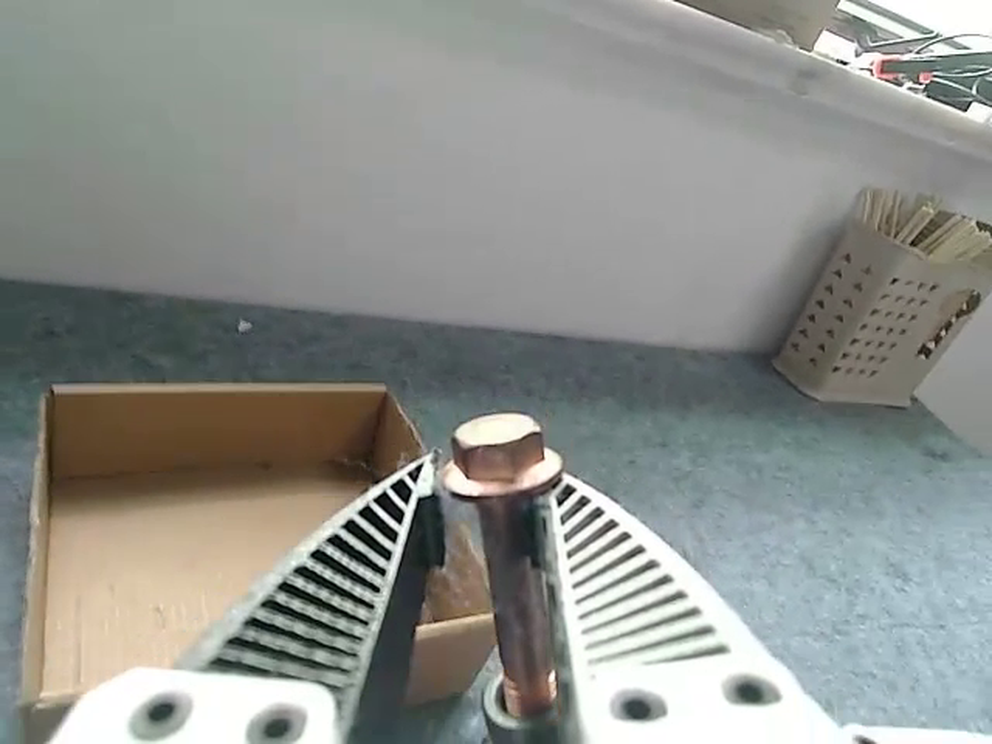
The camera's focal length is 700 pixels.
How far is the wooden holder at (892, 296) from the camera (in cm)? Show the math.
True size ≈ 15.2 cm
Opposite edges: (839, 401), (920, 253)
Size in the image = √((920 - 839)² + (401 - 253)²) = 169 px
Distance = focal length · true size / size in the image = 700 · 15.2 / 169 = 63.0 cm
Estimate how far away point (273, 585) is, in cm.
9.5
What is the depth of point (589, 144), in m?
0.516
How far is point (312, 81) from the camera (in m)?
0.423
